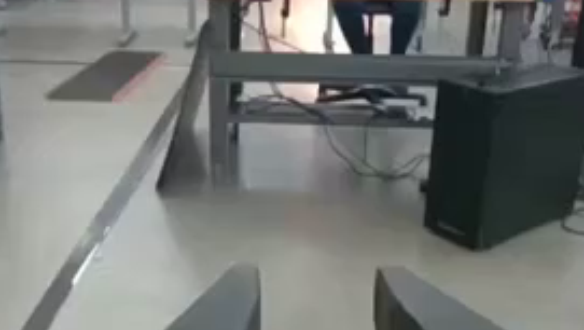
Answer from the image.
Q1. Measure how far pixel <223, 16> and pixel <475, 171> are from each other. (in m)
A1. 1.116 metres

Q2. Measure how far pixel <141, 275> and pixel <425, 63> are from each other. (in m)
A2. 1.243 metres

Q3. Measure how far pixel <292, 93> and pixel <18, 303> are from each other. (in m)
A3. 1.670 metres

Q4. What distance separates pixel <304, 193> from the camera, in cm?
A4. 282.2 centimetres

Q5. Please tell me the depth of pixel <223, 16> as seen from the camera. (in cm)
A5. 269.5 centimetres

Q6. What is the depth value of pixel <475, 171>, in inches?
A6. 91.4 inches

